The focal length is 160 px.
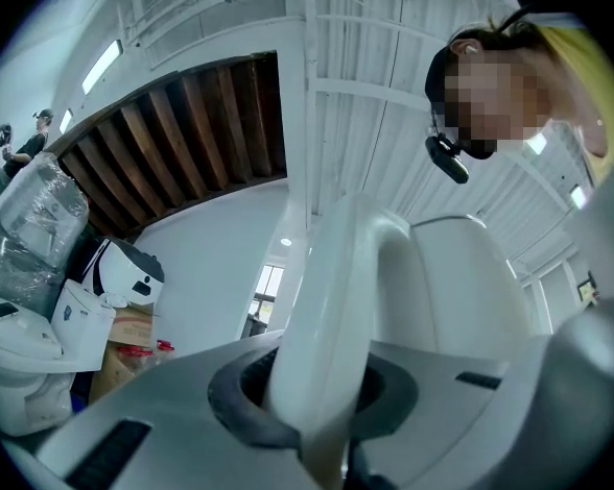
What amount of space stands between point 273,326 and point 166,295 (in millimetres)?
1281

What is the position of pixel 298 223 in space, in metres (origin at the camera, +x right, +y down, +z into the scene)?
(-0.134, -0.325, 2.370)

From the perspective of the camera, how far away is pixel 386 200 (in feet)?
6.574

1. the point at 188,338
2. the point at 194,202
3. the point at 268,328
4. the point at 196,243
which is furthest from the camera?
the point at 268,328

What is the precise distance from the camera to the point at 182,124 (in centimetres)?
105.1

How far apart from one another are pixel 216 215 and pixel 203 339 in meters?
1.278

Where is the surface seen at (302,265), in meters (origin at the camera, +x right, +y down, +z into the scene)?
(-0.072, 0.310, 2.374)

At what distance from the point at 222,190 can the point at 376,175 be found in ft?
6.005

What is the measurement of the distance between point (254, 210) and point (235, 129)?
0.855m

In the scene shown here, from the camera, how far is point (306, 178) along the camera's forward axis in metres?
1.716

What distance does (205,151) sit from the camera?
128.3 cm

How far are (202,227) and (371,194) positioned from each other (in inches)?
82.84

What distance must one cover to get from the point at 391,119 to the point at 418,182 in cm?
85.3

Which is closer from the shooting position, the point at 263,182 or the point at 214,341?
the point at 214,341

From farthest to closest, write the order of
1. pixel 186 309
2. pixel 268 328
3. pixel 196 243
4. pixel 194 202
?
1. pixel 268 328
2. pixel 194 202
3. pixel 196 243
4. pixel 186 309

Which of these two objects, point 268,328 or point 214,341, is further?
point 268,328

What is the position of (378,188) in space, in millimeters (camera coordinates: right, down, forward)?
(919, -740, 1878)

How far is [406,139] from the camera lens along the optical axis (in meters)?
1.297

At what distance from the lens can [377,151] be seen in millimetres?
1506

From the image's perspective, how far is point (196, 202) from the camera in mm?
1596

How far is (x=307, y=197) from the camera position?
1.939m

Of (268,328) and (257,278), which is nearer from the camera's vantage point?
(257,278)

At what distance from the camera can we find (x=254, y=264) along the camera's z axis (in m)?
1.319
